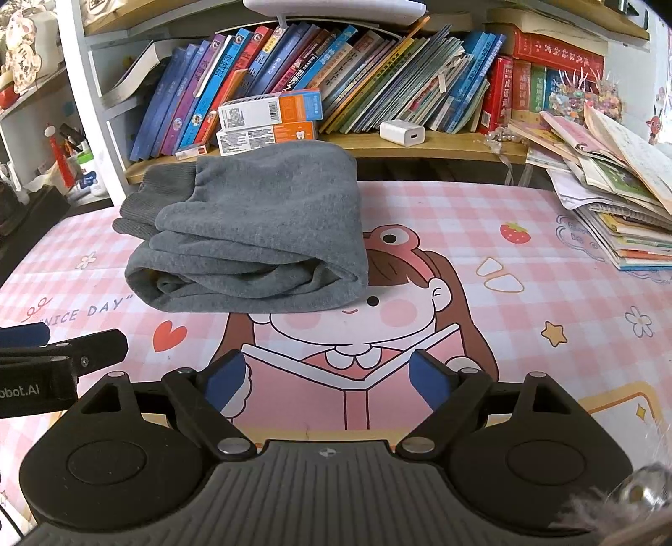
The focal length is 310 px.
From the viewpoint of this shot, is point (289, 381) under 10 cm away? Yes or no? no
How far are the garment near (261, 235) and point (100, 103) from each other, in cm? Just the number. 41.9
So how far is point (338, 244) from point (185, 467), in cm? Just the number. 17.4
